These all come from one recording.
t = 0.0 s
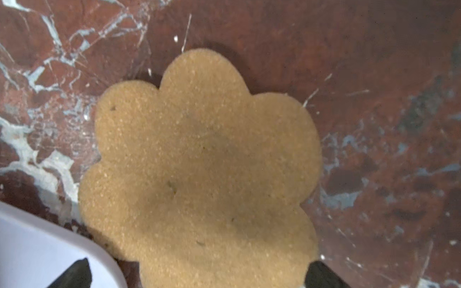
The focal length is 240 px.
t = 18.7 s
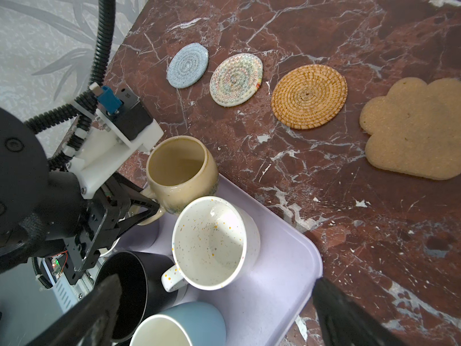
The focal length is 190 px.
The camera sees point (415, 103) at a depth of 0.267 m.
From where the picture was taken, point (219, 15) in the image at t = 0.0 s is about 0.105 m away.
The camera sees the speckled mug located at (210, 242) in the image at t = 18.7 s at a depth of 0.295 m.
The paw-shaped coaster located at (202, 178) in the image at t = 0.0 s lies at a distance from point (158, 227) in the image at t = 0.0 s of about 0.033 m.
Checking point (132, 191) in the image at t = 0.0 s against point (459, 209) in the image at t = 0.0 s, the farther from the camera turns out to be point (459, 209) in the image at t = 0.0 s.
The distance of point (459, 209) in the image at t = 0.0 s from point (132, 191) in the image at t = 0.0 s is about 0.157 m.
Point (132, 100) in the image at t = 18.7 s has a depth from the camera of 0.161 m.
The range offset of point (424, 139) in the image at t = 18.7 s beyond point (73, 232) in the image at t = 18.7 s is 0.092 m.
